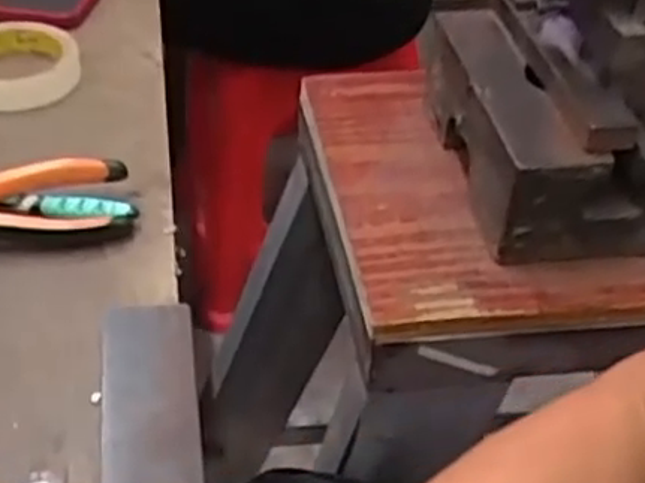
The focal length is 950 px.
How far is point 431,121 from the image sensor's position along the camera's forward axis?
30.17 inches

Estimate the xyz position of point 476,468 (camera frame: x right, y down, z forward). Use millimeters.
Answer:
(68, 101, 424)

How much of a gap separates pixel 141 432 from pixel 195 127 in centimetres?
91.3

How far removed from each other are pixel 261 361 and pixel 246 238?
0.457 metres

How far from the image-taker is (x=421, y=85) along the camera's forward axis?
2.665 ft

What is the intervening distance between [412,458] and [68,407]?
0.918 ft

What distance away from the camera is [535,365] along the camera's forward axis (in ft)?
2.118

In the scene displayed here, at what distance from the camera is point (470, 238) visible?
66.4cm

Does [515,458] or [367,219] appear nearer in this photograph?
[515,458]

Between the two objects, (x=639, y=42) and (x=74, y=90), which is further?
(x=74, y=90)

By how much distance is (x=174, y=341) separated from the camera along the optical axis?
516 mm

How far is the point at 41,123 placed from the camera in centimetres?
69.7

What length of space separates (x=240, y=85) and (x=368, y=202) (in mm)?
681

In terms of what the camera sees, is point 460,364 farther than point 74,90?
No

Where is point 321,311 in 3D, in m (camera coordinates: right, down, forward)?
(-0.003, 0.073, 0.982)

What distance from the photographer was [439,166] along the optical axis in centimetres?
72.4

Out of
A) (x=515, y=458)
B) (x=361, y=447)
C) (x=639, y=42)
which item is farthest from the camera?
(x=361, y=447)

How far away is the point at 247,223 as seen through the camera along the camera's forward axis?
1.440 metres

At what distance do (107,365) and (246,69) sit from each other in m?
0.863

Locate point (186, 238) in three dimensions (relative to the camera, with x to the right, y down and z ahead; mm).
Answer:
(-208, -4, 1439)

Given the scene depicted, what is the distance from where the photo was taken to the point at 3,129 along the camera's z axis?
691 millimetres

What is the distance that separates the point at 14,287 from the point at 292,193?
34.6 centimetres

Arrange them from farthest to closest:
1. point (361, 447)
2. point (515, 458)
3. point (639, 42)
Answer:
point (361, 447) > point (639, 42) > point (515, 458)
